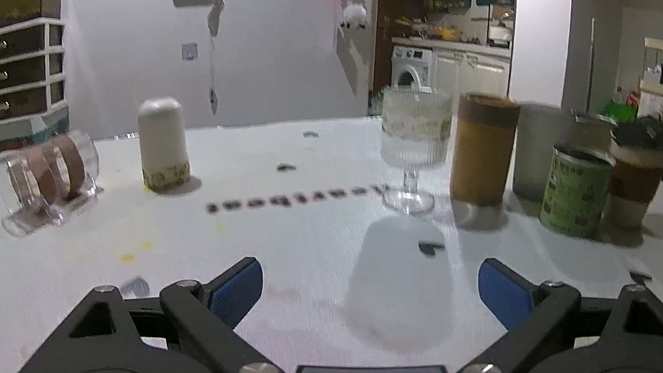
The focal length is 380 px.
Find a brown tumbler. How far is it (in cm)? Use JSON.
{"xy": [487, 119], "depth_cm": 38.6}
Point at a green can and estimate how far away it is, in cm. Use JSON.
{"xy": [574, 197], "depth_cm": 34.0}
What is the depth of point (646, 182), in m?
0.340
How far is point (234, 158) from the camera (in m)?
0.522
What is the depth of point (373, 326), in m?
0.234
